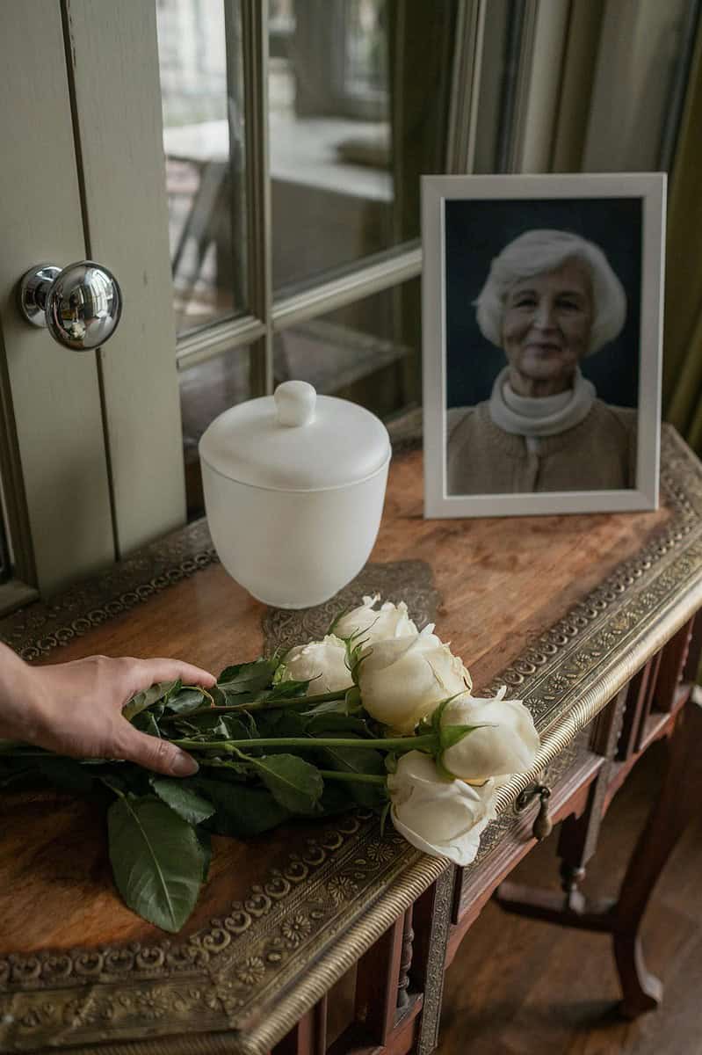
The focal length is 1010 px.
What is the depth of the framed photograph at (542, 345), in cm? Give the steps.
Edges: (542, 174), (542, 514)
True size: about 35.7 cm
Apparent size = 514 - 174 = 340 px
Distance from the camera = focal length * true size / apparent size = 1010 * 35.7 / 340 = 106.0 cm
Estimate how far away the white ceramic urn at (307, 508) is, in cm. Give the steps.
Edges: (294, 380), (294, 610)
True size: about 19.6 cm
Apparent size = 610 - 380 = 230 px
Distance from the camera = focal length * true size / apparent size = 1010 * 19.6 / 230 = 86.1 cm
